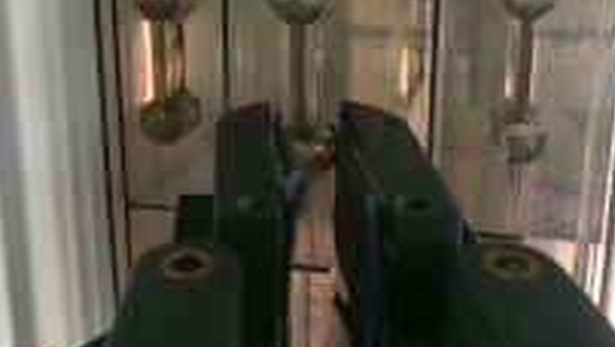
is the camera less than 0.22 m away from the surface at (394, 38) Yes.
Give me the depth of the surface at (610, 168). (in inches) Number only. 4.8
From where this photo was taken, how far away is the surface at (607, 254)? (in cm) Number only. 10.9
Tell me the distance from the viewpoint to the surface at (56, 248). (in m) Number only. 0.135
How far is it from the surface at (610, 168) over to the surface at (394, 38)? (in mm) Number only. 46
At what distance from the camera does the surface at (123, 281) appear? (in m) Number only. 0.156
